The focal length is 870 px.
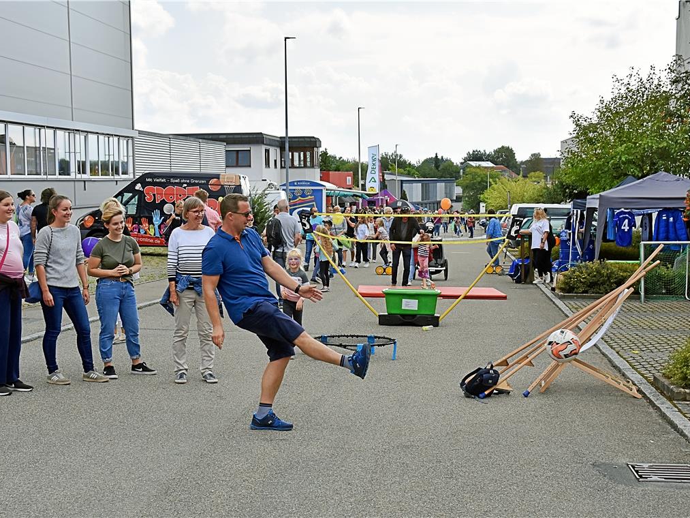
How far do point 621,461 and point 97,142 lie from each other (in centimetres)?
3039

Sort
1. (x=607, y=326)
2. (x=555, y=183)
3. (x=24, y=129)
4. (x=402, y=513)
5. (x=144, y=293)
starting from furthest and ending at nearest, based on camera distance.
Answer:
(x=555, y=183), (x=24, y=129), (x=144, y=293), (x=607, y=326), (x=402, y=513)

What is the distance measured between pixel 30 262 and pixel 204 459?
1405cm

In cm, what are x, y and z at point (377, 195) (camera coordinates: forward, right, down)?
(5461, 201, -396)

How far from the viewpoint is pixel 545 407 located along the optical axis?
7.70 m

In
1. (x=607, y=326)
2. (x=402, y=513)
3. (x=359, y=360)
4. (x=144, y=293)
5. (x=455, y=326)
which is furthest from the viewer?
(x=144, y=293)

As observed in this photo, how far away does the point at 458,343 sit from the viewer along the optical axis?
11.4m

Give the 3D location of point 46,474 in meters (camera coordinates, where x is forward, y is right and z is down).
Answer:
(5.48, -1.90, 1.37)

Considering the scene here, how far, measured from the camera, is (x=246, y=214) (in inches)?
264

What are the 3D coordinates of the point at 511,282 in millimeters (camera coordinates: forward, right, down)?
(21536, 4107, 581)

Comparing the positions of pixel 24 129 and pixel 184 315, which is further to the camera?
pixel 24 129

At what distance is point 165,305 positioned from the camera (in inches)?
362

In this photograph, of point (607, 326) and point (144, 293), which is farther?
point (144, 293)

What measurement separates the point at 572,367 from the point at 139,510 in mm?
6011

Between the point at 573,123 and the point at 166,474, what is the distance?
30.0 metres

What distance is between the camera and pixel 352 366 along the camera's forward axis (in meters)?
6.38

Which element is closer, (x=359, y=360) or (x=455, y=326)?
(x=359, y=360)

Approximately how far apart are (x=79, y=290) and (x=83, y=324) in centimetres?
35

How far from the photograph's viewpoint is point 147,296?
1671 centimetres

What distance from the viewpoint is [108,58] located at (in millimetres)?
35289

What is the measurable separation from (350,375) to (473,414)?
6.39ft

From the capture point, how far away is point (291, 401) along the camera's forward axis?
770cm

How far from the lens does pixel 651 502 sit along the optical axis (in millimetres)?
5129
